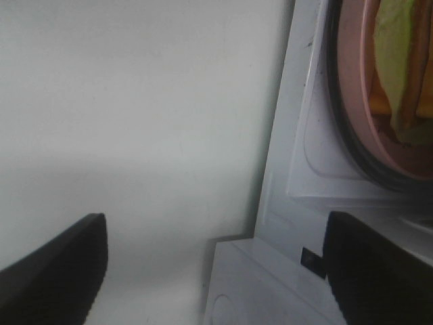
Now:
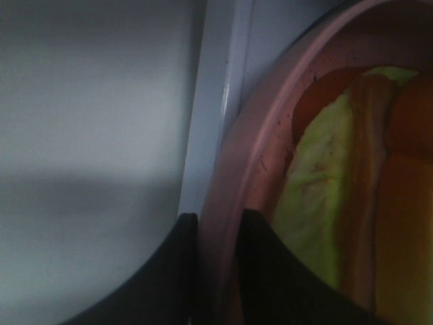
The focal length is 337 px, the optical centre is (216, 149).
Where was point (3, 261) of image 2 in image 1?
[196, 36]
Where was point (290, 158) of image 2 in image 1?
out of view
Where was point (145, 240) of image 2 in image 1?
[264, 43]
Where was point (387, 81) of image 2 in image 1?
out of view
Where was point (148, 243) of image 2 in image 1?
[266, 46]
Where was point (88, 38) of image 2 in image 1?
out of view
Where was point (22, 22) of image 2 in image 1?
out of view
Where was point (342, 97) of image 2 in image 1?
out of view
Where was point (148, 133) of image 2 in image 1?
out of view
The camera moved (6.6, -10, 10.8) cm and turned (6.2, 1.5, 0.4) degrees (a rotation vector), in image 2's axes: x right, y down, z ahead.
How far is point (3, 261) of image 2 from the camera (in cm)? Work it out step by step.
Same point in image 1: (196, 36)
Lens distortion: small
With the camera's turn undone = (196, 36) rotated by (-6.2, -1.5, -0.4) degrees = (187, 75)
Parallax in y = 75 - 261 = -186 px
Pixels from centre = 75 - 149 = -74 px
Depth = (focal length * move down - pixels from centre * move ahead) / parallax = (337 * (-10) - (-74) * 10.8) / (-186) = (-3370 - (-799.2)) / (-186) = -2570.8 / (-186) = 13.8 cm
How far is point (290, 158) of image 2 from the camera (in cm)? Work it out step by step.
Same point in image 1: out of view, so can't triangulate
Estimated depth ~ 13.5 cm
